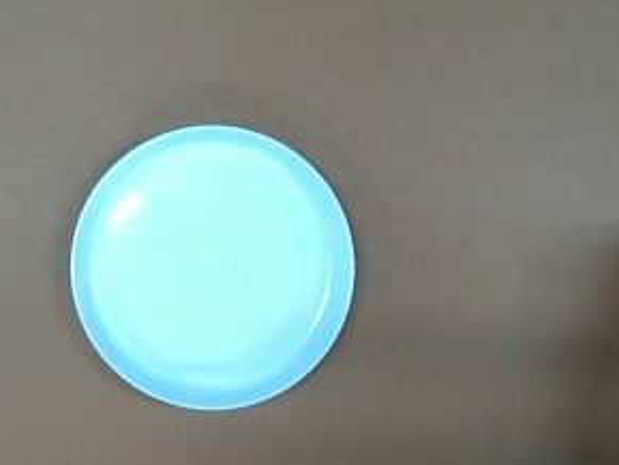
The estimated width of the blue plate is 7 inches.
